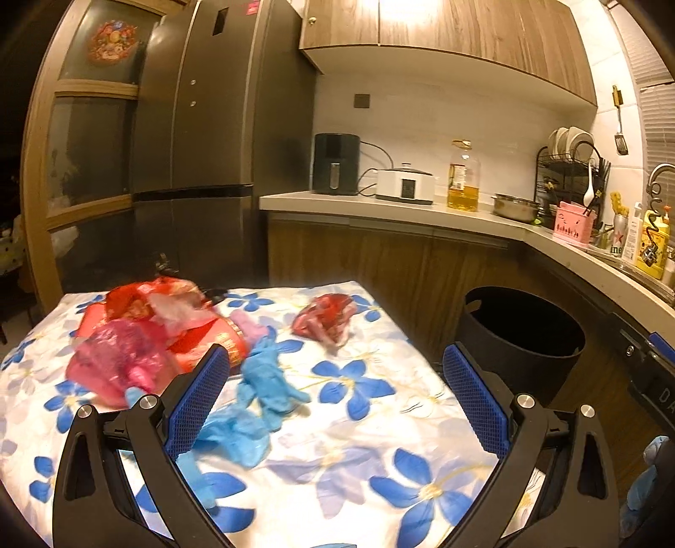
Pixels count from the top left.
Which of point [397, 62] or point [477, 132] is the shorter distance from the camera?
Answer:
point [397, 62]
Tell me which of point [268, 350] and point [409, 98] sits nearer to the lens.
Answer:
point [268, 350]
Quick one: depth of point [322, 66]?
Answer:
~107.6 centimeters
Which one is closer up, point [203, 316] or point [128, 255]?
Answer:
point [203, 316]
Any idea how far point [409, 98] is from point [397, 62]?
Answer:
~23.8 centimeters
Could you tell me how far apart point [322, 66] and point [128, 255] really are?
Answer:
~146.7 centimeters
